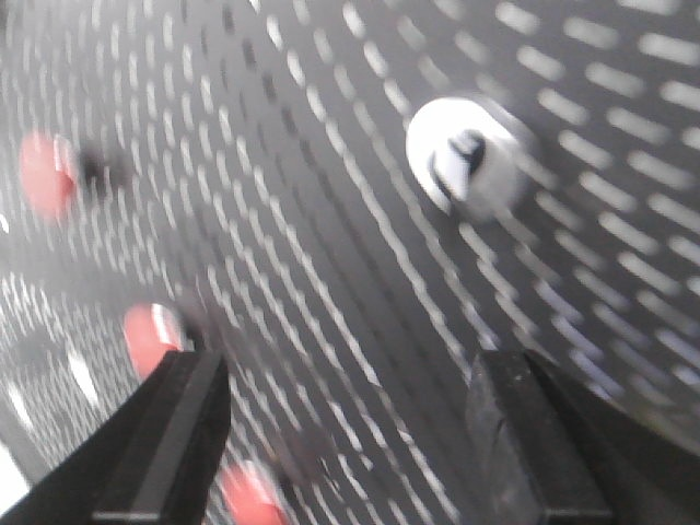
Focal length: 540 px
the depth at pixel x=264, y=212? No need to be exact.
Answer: Depth: 26 centimeters.
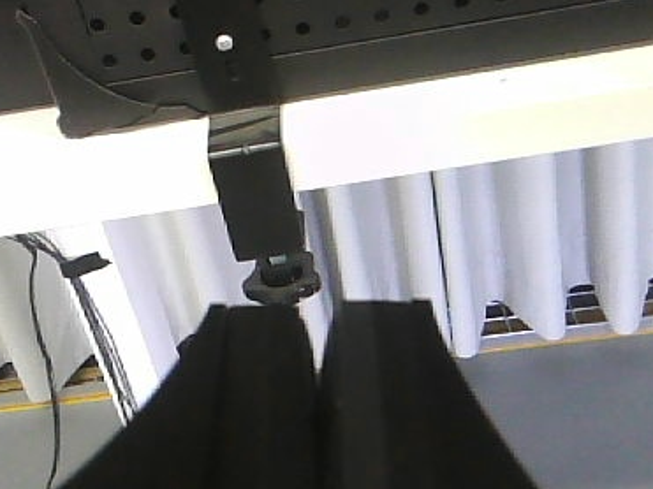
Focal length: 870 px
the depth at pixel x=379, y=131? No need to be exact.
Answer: Depth: 35 centimeters.
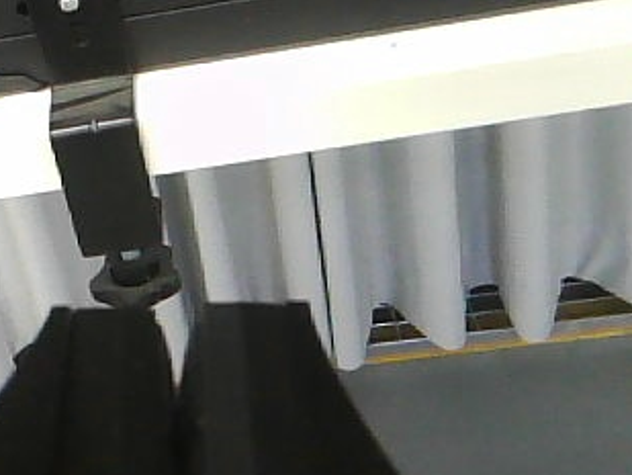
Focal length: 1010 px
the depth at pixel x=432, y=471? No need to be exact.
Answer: Depth: 129 centimeters.
